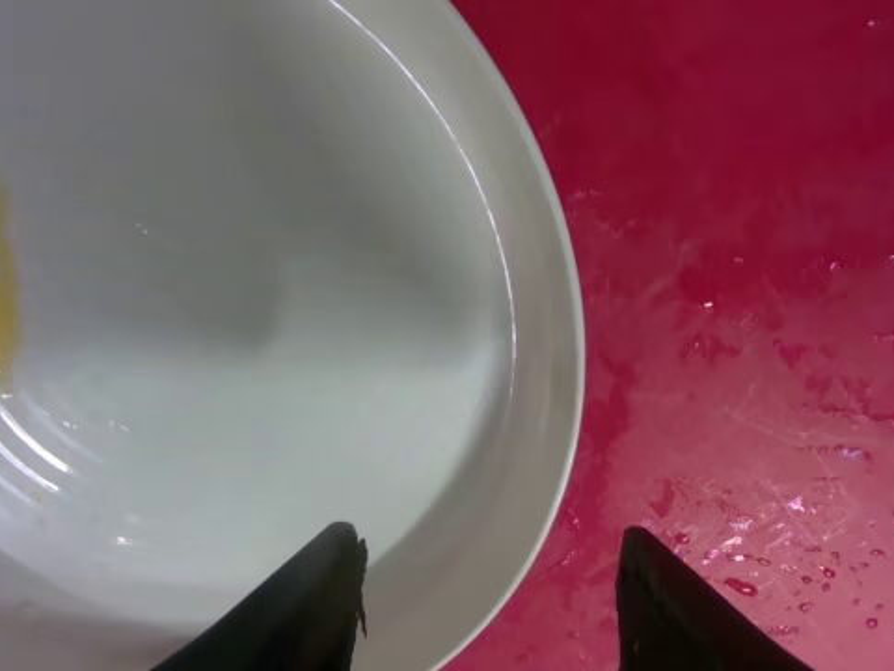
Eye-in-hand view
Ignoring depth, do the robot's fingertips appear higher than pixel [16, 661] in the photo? yes
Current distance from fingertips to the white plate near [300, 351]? approximately 6.4 centimeters
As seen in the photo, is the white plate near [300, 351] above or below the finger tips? above
